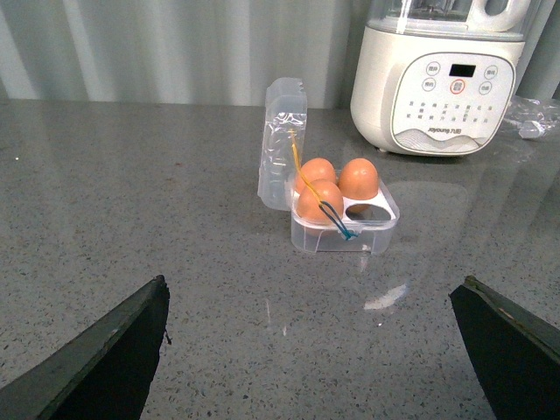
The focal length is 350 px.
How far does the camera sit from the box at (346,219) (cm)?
31 centimetres
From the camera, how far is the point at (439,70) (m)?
0.43 metres
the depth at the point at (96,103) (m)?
0.70 metres
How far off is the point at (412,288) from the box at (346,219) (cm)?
8 centimetres
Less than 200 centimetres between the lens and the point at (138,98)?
yes
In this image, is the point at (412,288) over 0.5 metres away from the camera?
no
